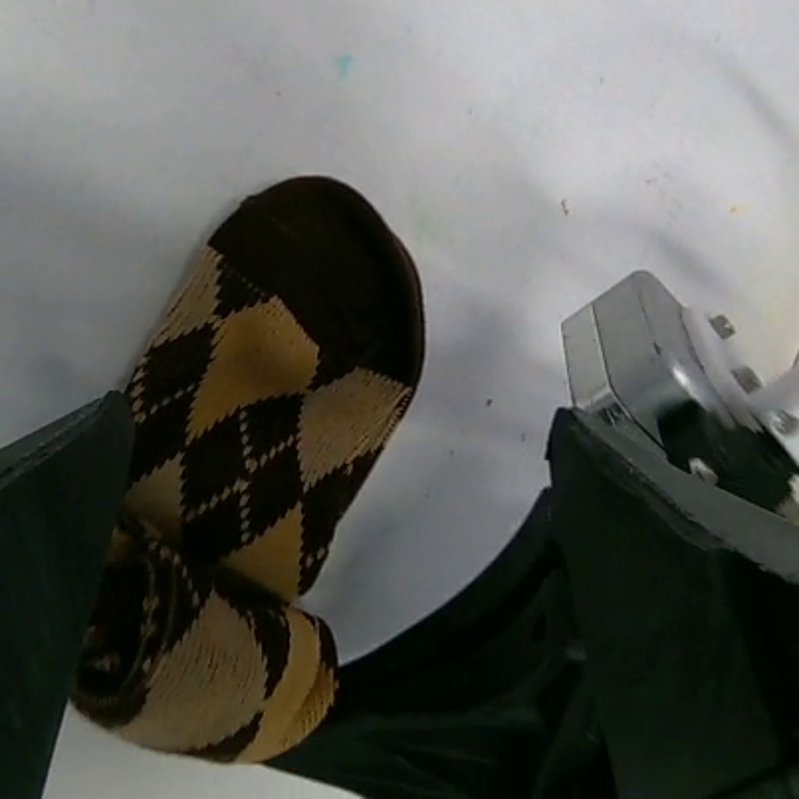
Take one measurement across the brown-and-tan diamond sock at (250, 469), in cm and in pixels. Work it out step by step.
Real size ≈ 14.7 cm
Edge pixels: (175, 749), (328, 179)
Size in pixels = √((328 - 175)² + (749 - 179)²) = 590 px
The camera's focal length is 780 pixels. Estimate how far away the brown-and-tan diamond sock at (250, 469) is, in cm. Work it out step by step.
Distance = focal length × real size / size in pixels = 780 × 14.7 / 590 = 19.4 cm
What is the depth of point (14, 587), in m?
0.10
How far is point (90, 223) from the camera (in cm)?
19.0
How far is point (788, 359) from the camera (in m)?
0.39
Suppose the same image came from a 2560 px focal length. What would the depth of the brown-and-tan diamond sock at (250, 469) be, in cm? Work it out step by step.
Distance = focal length × real size / size in pixels = 2560 × 14.7 / 590 = 63.8 cm
